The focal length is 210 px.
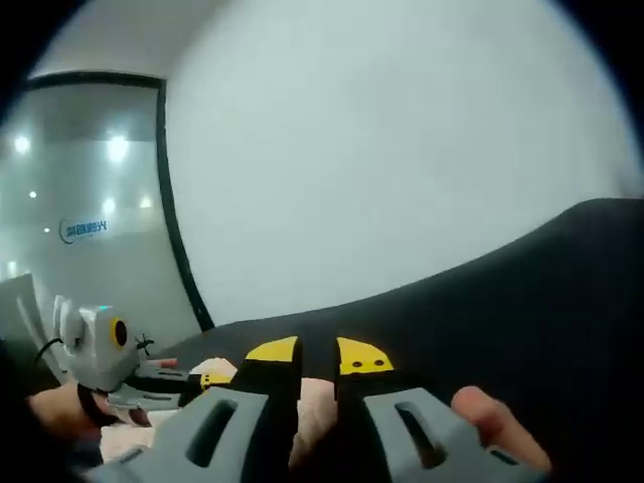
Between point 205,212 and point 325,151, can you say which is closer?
point 325,151

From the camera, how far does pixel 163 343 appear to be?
0.601 m

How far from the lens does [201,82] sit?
61.0 centimetres

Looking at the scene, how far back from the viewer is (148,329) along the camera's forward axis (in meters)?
0.573

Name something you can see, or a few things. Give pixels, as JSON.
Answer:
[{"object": "black table", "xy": [523, 302]}]

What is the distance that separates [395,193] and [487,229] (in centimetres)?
18.4

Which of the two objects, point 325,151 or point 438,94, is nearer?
point 438,94

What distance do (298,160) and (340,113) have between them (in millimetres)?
141

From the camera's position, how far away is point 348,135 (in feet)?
1.257

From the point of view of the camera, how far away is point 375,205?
0.384 m

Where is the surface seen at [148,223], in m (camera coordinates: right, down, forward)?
(-0.754, -0.073, 0.702)

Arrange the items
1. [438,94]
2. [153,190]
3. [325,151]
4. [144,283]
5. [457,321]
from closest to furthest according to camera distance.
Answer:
[457,321]
[438,94]
[325,151]
[144,283]
[153,190]

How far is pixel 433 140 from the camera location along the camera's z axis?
1.005 ft

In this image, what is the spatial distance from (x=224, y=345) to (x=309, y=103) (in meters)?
0.588

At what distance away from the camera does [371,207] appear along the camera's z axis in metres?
0.389

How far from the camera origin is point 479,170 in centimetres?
27.5

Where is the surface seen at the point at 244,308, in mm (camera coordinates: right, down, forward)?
(-249, 219, 632)

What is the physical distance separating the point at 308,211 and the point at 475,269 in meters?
0.346
